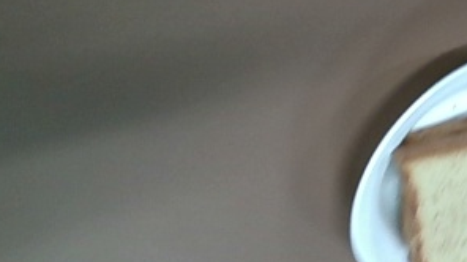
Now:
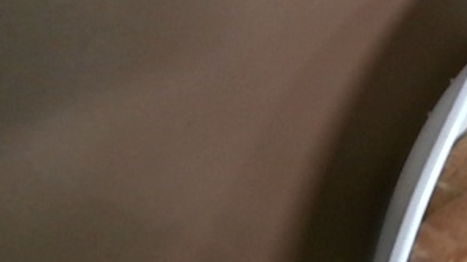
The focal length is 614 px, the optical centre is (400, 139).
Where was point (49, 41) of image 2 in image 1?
[301, 76]
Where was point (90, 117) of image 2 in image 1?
[305, 93]
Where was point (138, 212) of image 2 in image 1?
[310, 118]
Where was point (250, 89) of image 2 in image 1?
[349, 92]
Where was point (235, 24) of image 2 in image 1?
[348, 74]
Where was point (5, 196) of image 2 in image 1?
[284, 107]
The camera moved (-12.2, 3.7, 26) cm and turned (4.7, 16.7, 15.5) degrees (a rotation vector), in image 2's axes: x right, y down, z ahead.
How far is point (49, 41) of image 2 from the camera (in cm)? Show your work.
Match in image 1: (301, 76)
Lens distortion: small
Without the rotation = (301, 76) rotated by (-4.7, -16.7, -15.5) degrees = (97, 180)
Shift in y = 180 - 41 = 139 px
Pixels from centre = 180 - 139 = 41 px
Depth = (focal length * move down - pixels from centre * move ahead) / shift = (614 * 3.7 - 41 * 26) / 139 = (2271.8 - 1066) / 139 = 1205.8 / 139 = 8.7 cm
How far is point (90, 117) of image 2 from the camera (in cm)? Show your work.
Match in image 1: (305, 93)
Lens distortion: small
Without the rotation = (305, 93) rotated by (-4.7, -16.7, -15.5) degrees = (107, 197)
Shift in y = 197 - 117 = 80 px
Pixels from centre = 197 - 139 = 58 px
Depth = (focal length * move down - pixels from centre * move ahead) / shift = (614 * 3.7 - 58 * 26) / 80 = (2271.8 - 1508) / 80 = 763.8 / 80 = 9.5 cm
